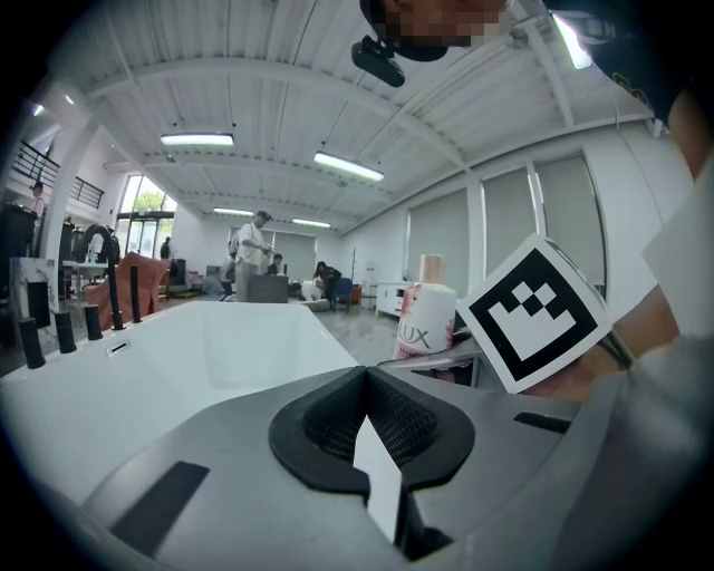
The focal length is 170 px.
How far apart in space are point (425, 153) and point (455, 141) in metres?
0.55

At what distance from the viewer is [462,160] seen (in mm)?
2089

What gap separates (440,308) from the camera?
0.16 m

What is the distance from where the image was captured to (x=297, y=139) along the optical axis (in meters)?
2.06

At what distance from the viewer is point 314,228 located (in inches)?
194.83

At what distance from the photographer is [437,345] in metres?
0.16

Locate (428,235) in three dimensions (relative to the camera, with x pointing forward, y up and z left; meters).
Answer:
(2.949, 0.919, -1.283)

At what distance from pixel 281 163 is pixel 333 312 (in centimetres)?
311.3

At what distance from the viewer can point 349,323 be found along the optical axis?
2.64 meters

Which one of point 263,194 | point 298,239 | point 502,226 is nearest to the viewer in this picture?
point 502,226

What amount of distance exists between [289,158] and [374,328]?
329.1 cm

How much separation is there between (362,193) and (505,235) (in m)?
2.89

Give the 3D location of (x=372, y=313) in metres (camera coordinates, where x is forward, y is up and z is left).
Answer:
(3.377, -0.588, -0.242)

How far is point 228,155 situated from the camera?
209.6cm

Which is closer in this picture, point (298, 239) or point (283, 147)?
point (283, 147)

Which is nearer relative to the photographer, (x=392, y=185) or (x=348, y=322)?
(x=348, y=322)

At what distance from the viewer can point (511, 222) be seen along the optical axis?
69.57 inches

